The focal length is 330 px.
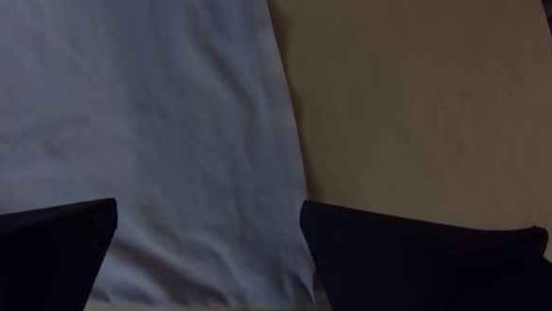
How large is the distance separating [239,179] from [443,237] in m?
0.189

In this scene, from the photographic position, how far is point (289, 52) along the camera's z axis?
0.748 ft

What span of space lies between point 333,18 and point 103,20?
18.4 cm

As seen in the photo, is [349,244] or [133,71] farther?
[133,71]

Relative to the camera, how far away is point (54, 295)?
0.064 m

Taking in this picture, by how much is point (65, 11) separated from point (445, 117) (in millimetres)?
331

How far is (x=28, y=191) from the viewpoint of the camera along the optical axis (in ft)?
0.814

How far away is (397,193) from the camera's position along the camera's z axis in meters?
0.242

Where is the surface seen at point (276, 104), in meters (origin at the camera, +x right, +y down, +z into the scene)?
(0.000, -0.036, 0.233)

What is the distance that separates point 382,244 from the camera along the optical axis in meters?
0.075

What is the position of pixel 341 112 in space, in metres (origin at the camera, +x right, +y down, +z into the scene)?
(0.048, -0.030, 0.234)

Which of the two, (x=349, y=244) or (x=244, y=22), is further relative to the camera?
(x=244, y=22)

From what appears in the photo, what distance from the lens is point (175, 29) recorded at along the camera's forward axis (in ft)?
0.739

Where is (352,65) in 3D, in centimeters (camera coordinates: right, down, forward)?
(5.7, -6.4, 22.8)

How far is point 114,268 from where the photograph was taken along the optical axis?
255 mm

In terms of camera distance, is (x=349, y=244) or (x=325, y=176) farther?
(x=325, y=176)

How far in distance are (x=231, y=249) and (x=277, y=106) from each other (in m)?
0.116

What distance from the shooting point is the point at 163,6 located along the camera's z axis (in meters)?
0.223

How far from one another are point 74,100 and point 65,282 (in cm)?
21.7

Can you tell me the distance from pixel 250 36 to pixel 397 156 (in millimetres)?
141

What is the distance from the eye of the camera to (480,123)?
232mm
